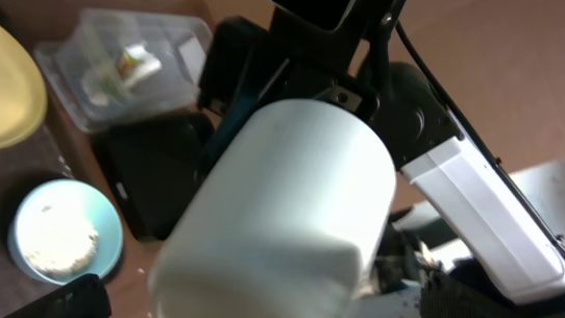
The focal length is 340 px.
**Question:** Does the gripper undershoot the light blue bowl @ x=62, y=193 with its fingertips when it advances 460 millimeters in its pointing direction? (yes/no)
**Answer:** no

**Question:** Which way do we move the light blue bowl @ x=62, y=193 to line it up with the gripper, right or left in the photo?
**Answer:** right

